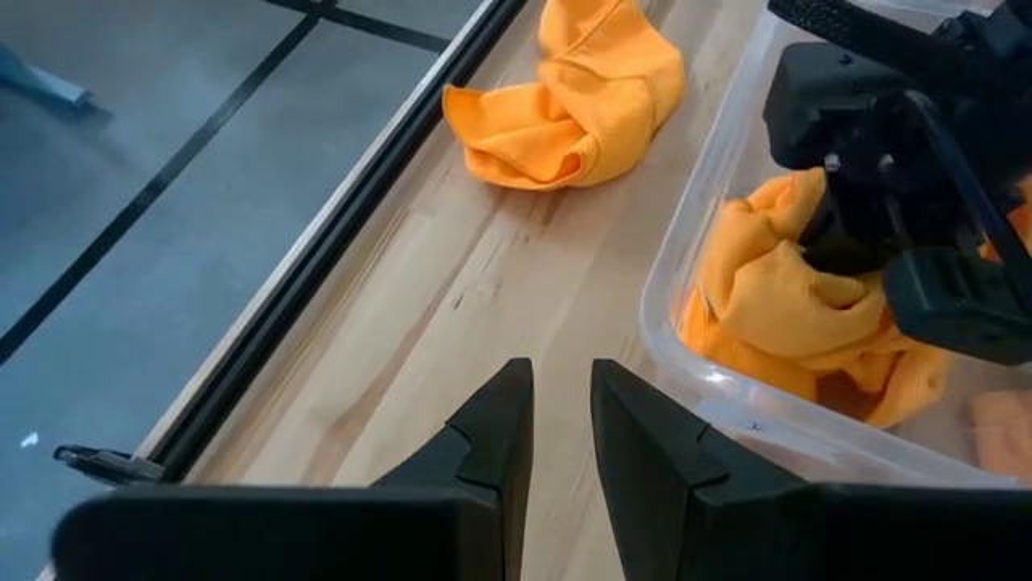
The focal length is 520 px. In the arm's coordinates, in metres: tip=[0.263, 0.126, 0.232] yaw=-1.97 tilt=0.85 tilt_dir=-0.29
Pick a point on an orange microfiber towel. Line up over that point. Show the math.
Orange microfiber towel: at (553, 134)
Where the gripper would land: (589, 512)
Offset right in the picture ≈ -0.010 m
Offset up in the picture ≈ 0.267 m
Picture right, in the arm's axes = (cos(yaw), sin(yaw)) = (cos(-1.97), sin(-1.97)) = (-0.389, -0.921)
Picture up, in the arm's axes = (-sin(yaw), cos(yaw)) = (0.921, -0.389)
Move = offset right × picture right + offset up × picture up = -0.010 × (-0.389, -0.921) + 0.267 × (0.921, -0.389) = (0.250, -0.095) m
Target = tip + move = (0.263, 0.126) + (0.250, -0.095) = (0.513, 0.031) m
Length of the move = √(0.250² + (-0.095)²) = 0.267 m
Lined up already (within 0.02 m)? 0.267 ≥ 0.02, so no
